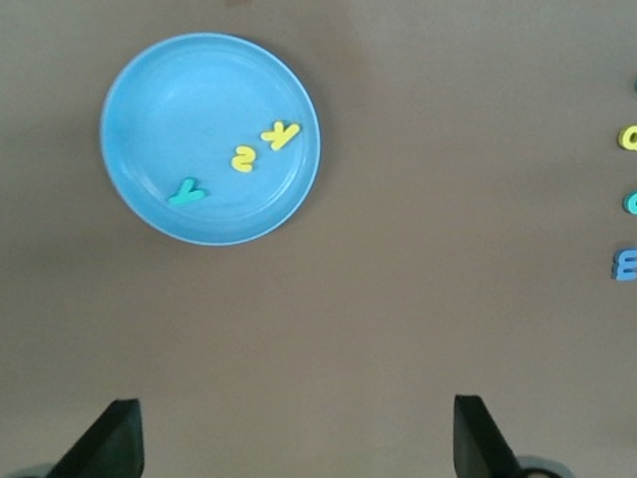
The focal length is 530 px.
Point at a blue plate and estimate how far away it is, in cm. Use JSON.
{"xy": [198, 98], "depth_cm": 48.9}
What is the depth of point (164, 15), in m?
0.47
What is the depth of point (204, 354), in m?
0.58
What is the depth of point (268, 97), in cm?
49.3
